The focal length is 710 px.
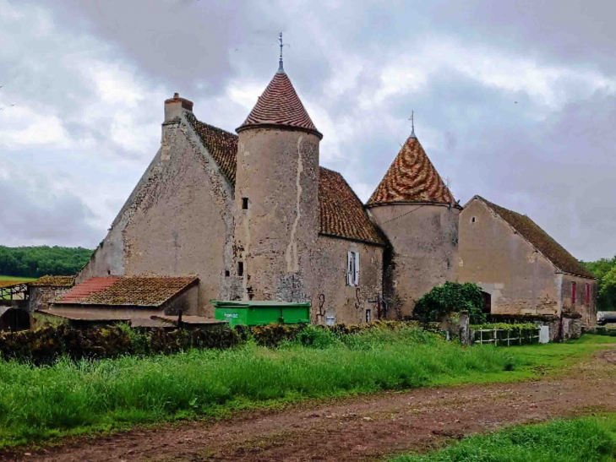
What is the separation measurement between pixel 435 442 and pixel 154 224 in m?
20.4

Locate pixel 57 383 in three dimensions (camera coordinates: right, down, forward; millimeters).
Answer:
(-3719, 2254, 10529)

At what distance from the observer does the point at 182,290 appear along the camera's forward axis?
26.1 meters

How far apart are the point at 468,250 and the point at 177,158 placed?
21.8 meters

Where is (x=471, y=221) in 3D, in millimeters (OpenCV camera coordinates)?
(10077, -572, 43693)

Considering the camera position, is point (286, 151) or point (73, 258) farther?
point (73, 258)

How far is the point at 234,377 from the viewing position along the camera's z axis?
1268cm

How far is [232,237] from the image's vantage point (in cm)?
2622

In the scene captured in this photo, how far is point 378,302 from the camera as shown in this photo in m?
31.4

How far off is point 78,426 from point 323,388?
534 centimetres

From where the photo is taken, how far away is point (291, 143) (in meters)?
25.9

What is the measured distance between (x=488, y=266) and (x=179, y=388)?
33.6 metres

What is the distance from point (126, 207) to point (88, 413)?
66.5 ft

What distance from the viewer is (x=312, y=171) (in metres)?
26.5

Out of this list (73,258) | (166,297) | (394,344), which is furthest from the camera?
(73,258)

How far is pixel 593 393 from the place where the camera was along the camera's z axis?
16004 mm

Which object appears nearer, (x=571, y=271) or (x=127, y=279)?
(x=127, y=279)

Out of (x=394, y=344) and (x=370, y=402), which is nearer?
(x=370, y=402)

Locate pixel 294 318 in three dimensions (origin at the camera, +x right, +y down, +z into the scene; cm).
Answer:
(-43, 278, 2250)

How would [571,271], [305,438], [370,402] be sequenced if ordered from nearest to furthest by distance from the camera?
[305,438] < [370,402] < [571,271]

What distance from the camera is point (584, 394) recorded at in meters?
15.8

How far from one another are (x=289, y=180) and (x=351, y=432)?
15825 millimetres

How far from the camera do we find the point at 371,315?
30.9 metres
